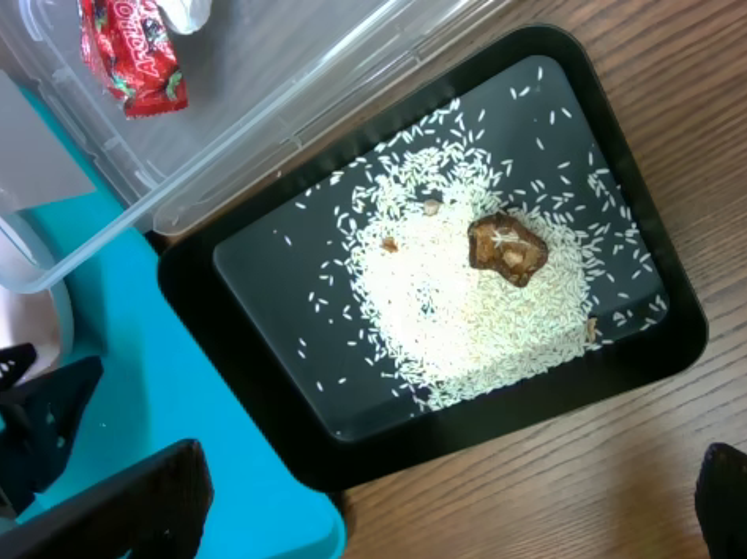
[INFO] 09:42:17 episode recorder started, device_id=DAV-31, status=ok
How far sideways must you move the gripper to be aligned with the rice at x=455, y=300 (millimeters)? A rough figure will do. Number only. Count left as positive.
-2
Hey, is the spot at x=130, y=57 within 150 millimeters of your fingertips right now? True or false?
false
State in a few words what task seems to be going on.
Picking objects out of rice
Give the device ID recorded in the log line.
DAV-31
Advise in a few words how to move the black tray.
Keep it level to avoid spilling
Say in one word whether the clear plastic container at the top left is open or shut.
Open
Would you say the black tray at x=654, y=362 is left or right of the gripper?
right
